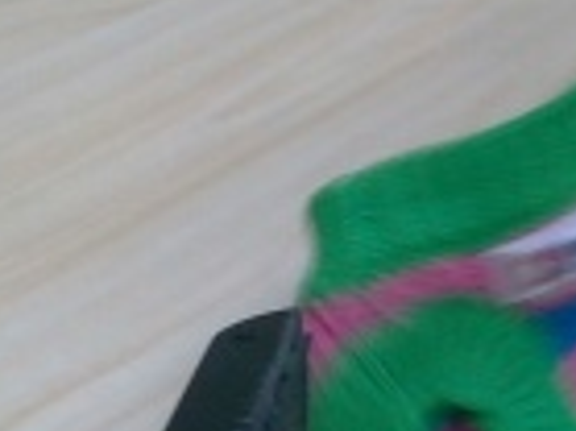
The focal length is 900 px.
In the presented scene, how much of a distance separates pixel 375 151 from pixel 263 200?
4.1 cm

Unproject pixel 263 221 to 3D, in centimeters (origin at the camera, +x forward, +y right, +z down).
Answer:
(25.7, -0.6, 0.2)

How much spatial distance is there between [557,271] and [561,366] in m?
0.024

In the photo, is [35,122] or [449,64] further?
[449,64]

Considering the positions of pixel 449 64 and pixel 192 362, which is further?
pixel 449 64

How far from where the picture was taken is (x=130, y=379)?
21.8 centimetres

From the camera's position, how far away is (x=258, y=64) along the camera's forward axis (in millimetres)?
308

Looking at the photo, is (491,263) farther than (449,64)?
No

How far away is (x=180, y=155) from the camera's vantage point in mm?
275

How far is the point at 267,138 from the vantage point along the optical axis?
282 mm

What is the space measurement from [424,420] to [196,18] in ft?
0.595

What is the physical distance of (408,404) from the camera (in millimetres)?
196

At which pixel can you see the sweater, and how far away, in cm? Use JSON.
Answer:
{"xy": [428, 375], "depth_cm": 20.0}

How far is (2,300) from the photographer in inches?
9.20

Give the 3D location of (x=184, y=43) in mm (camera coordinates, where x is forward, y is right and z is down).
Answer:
(314, -33, -56)

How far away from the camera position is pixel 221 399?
8.4cm

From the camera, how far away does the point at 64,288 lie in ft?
0.779

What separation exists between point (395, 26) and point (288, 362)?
250mm
